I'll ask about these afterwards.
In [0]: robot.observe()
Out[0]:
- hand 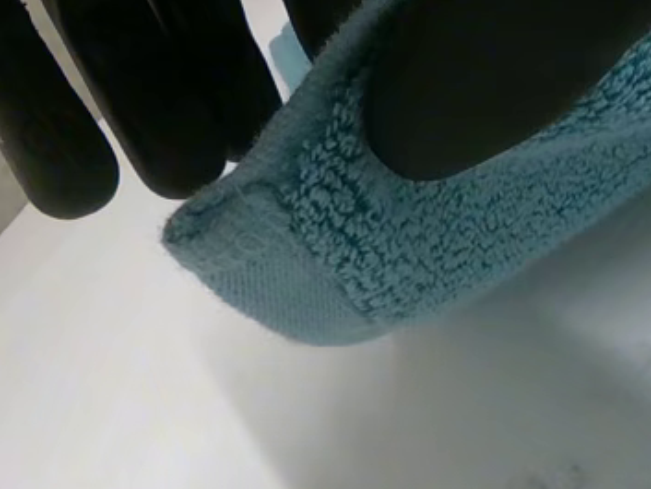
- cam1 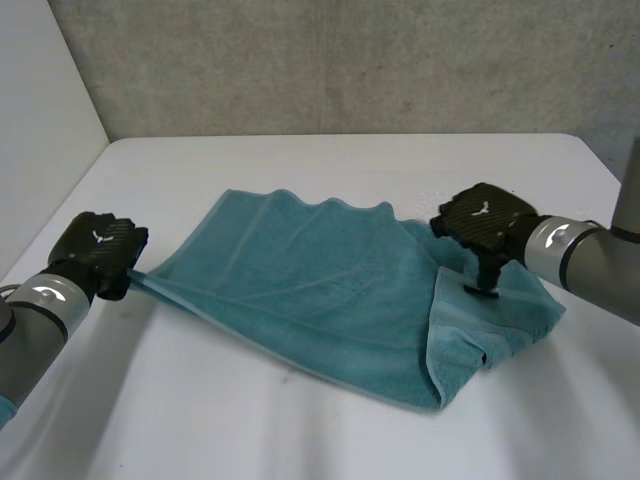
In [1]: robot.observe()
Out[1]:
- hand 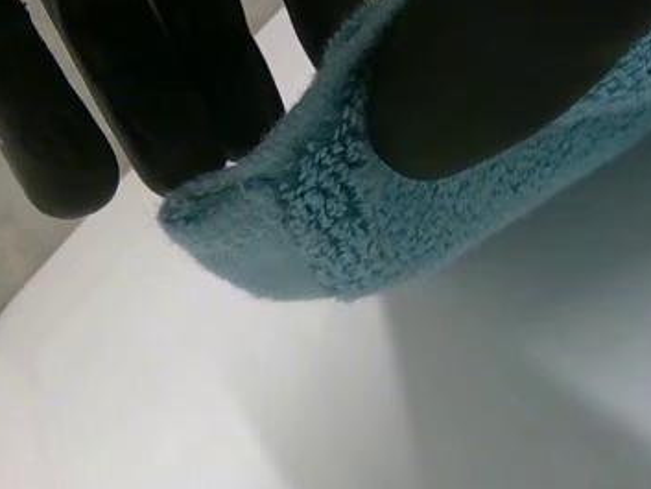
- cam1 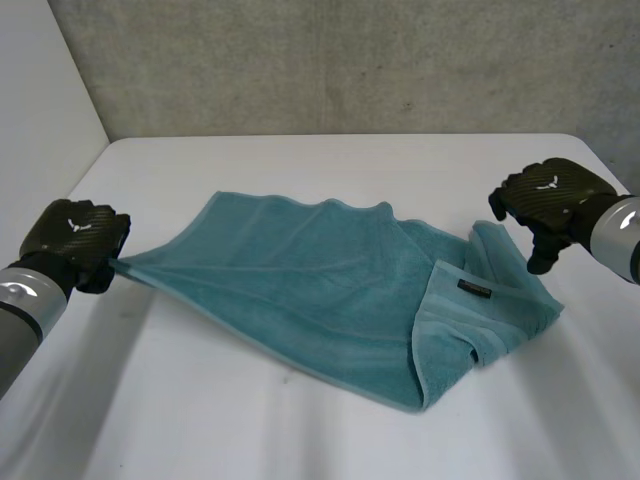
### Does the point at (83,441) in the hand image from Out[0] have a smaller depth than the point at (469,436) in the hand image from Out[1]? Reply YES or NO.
NO

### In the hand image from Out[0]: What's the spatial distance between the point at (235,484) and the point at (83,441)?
12.0 centimetres

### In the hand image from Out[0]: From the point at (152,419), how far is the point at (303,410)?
9.2 centimetres

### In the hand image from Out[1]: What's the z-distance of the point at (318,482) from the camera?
28.0 centimetres

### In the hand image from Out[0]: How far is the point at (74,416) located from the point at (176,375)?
7.9 centimetres

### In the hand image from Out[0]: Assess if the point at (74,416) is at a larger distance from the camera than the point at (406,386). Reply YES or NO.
YES

